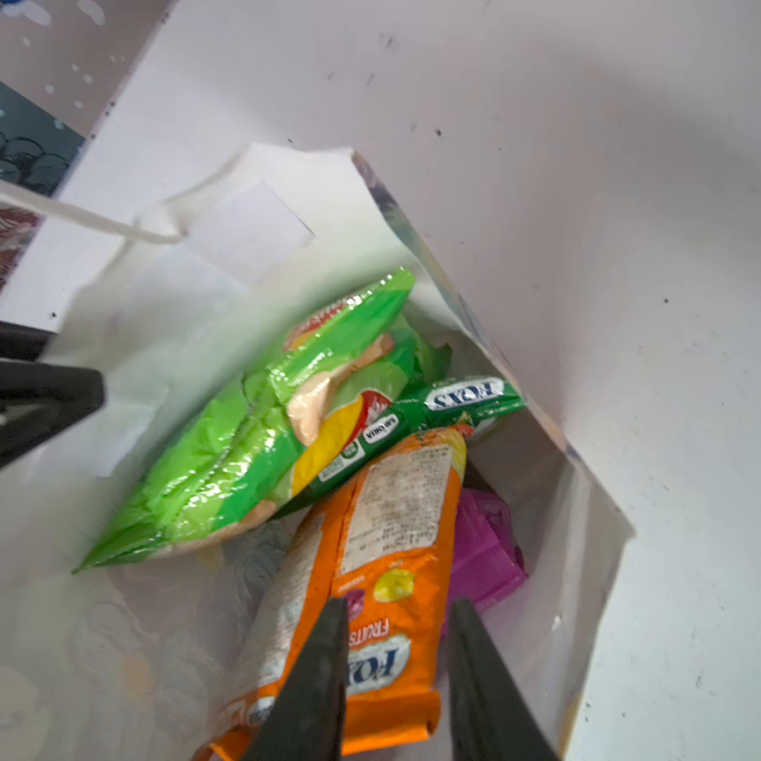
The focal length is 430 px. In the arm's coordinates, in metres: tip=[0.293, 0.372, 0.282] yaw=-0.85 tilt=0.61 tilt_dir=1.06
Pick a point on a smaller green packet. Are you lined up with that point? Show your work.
Smaller green packet: at (449, 403)
Spot straight below the gripper: (440, 542)
Error right in the picture ≈ -0.003 m
Error up in the picture ≈ 0.052 m
Picture right, in the arm's axes = (cos(yaw), sin(yaw)) = (cos(-0.85), sin(-0.85)) = (0.660, -0.751)
Picture up, in the arm's axes = (-sin(yaw), cos(yaw)) = (0.751, 0.660)
Move = error right * picture right + error up * picture up = -0.003 * (0.660, -0.751) + 0.052 * (0.751, 0.660) = (0.037, 0.037) m
New position = tip + move = (0.293, 0.372) + (0.037, 0.037) = (0.330, 0.409) m
Length of the move = sqrt(0.037^2 + 0.037^2) = 0.052 m
Lined up (within 0.02 m)? 0.052 >= 0.02, so no
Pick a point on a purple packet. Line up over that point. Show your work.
Purple packet: at (489, 554)
Spot straight below the gripper: (440, 542)
Error right in the picture ≈ 0.017 m
Error up in the picture ≈ -0.017 m
Picture right, in the arm's axes = (cos(yaw), sin(yaw)) = (cos(-0.85), sin(-0.85)) = (0.660, -0.751)
Picture up, in the arm's axes = (-sin(yaw), cos(yaw)) = (0.751, 0.660)
Move = error right * picture right + error up * picture up = 0.017 * (0.660, -0.751) + (-0.017) * (0.751, 0.660) = (-0.002, -0.024) m
New position = tip + move = (0.293, 0.372) + (-0.002, -0.024) = (0.291, 0.348) m
Length of the move = sqrt((-0.002)^2 + (-0.024)^2) = 0.024 m
Lined up before the move (within 0.02 m)? 0.024 >= 0.02, so no
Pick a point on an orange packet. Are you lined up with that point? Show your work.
Orange packet: at (383, 527)
Spot straight below the gripper: (440, 542)
Error right in the picture ≈ -0.026 m
Error up in the picture ≈ 0.001 m
Picture right, in the arm's axes = (cos(yaw), sin(yaw)) = (cos(-0.85), sin(-0.85)) = (0.660, -0.751)
Picture up, in the arm's axes = (-sin(yaw), cos(yaw)) = (0.751, 0.660)
Move = error right * picture right + error up * picture up = -0.026 * (0.660, -0.751) + 0.001 * (0.751, 0.660) = (-0.016, 0.020) m
New position = tip + move = (0.293, 0.372) + (-0.016, 0.020) = (0.277, 0.392) m
Length of the move = sqrt((-0.016)^2 + 0.020^2) = 0.026 m
Lined up (within 0.02 m)? 0.026 >= 0.02, so no
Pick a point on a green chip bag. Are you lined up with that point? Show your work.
Green chip bag: at (245, 455)
Spot straight below the gripper: (440, 542)
Error right in the picture ≈ -0.079 m
Error up in the picture ≈ 0.028 m
Picture right, in the arm's axes = (cos(yaw), sin(yaw)) = (cos(-0.85), sin(-0.85)) = (0.660, -0.751)
Picture up, in the arm's axes = (-sin(yaw), cos(yaw)) = (0.751, 0.660)
Move = error right * picture right + error up * picture up = -0.079 * (0.660, -0.751) + 0.028 * (0.751, 0.660) = (-0.031, 0.078) m
New position = tip + move = (0.293, 0.372) + (-0.031, 0.078) = (0.262, 0.450) m
Length of the move = sqrt((-0.031)^2 + 0.078^2) = 0.084 m
Lined up (within 0.02 m)? 0.084 >= 0.02, so no
